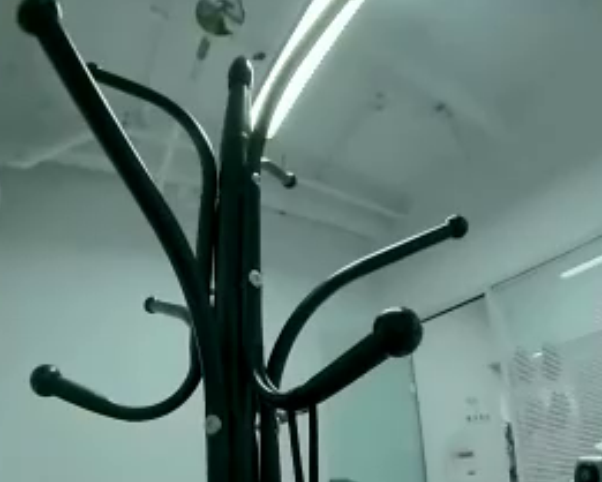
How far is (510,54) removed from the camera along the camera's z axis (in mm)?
2487

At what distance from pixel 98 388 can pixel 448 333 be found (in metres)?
2.960

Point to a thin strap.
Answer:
(298, 460)

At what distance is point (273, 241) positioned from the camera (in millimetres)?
3448

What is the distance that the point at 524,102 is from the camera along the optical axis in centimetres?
283.9

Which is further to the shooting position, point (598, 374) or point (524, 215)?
point (524, 215)

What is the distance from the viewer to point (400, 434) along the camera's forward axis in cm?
289.1

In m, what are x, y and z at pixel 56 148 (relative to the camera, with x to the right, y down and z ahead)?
(-1.775, -0.769, 2.331)

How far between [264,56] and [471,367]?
9.763 feet

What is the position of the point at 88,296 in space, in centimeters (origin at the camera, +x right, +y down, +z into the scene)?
(-154.4, 33.7, 228.5)

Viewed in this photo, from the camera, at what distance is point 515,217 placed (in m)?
2.700

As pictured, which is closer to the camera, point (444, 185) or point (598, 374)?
point (598, 374)

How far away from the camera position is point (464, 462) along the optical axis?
2.443 metres

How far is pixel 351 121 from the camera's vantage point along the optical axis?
3.066 meters

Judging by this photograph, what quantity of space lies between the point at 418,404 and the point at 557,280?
1.734m

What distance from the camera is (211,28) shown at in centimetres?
145.9

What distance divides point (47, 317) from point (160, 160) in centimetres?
156.5
